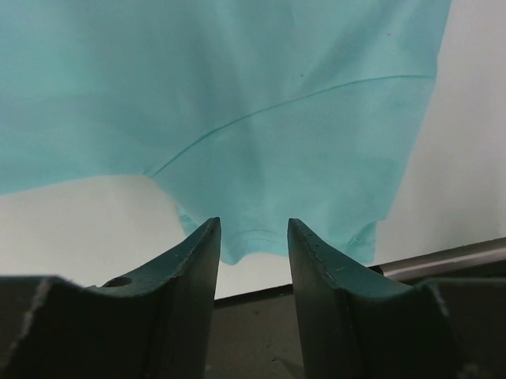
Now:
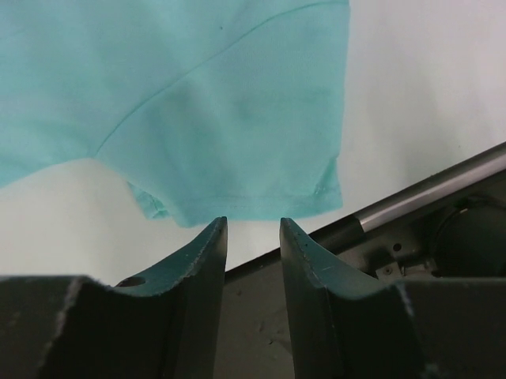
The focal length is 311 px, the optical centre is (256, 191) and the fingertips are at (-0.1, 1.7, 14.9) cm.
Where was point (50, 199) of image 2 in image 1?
[98, 205]
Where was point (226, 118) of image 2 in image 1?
[280, 164]
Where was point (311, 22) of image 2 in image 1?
[395, 93]
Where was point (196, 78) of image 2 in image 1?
[260, 121]
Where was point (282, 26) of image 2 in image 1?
[365, 91]
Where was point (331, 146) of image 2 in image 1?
[380, 210]
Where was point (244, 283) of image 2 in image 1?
[262, 305]
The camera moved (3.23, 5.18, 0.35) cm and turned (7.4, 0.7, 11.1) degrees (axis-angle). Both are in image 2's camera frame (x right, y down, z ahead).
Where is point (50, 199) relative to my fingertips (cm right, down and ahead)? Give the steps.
Same point in image 1: (98, 205)
Lens distortion: small
Without the rotation = (98, 205) rotated by (-7.4, -0.7, -11.1) degrees = (100, 277)
Shift in y = 277 − 199 = 78 px
Pixels from centre = 277 − 191 = 86 px
Depth = (focal length × move down − pixels from centre × move ahead) ÷ shift = (311 × 5.18 − 86 × 0.35) ÷ 78 = (1610.98 − 30.1) ÷ 78 = 1580.88 ÷ 78 = 20.3 cm
Right of the camera ≈ -13.7 cm
Down from the camera ≈ 0.5 cm
From the fingertips = (right, down, depth) − fingertips = (-13.7, 0.5, 20.3) − (-0.1, 1.7, 14.9) = (-13.6, -1.2, 5.4) cm
Between the fingers? no
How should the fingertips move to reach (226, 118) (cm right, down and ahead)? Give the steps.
Same point in image 1: (280, 164)
Lens distortion: small
Without the rotation = (280, 164) rotated by (-7.4, -0.7, -11.1) degrees = (274, 200)
Shift in y = 200 − 118 = 82 px
Pixels from centre = 200 − 191 = 9 px
Depth = (focal length × move down − pixels from centre × move ahead) ÷ shift = (311 × 5.18 − 9 × 0.35) ÷ 82 = (1610.98 − 3.15) ÷ 82 = 1607.83 ÷ 82 = 19.6 cm
Right of the camera = (x − centre x) × depth ÷ focal length = (226 − 256) × 19.6 ÷ 311 = -1.9 cm
Down from the camera = (y − centre y) × depth ÷ focal length = (118 − 191) × 19.6 ÷ 311 = -4.6 cm
From the fingertips = (right, down, depth) − fingertips = (-1.9, -4.6, 19.6) − (-0.1, 1.7, 14.9) = (-1.8, -6.3, 4.7) cm
Between the fingers? no
